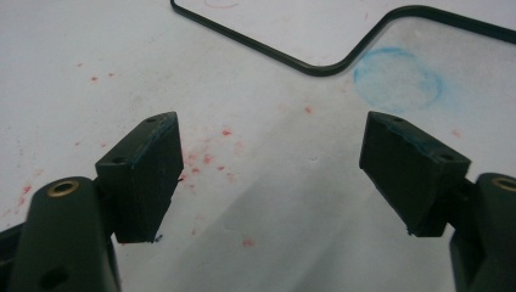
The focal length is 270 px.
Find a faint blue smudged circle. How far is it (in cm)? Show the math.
Position in the image: (398, 85)
Endpoints: (364, 57), (425, 107)
Size in pixels = √((425 − 364)² + (107 − 57)²) = 79 px
Actual size ≈ 4.5 cm
Distance from the camera = focal length × actual size / size in pixels = 270 × 4.5 / 79 = 15.4 cm
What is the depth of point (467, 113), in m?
0.129
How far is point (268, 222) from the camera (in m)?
0.115
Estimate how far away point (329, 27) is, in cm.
17.0
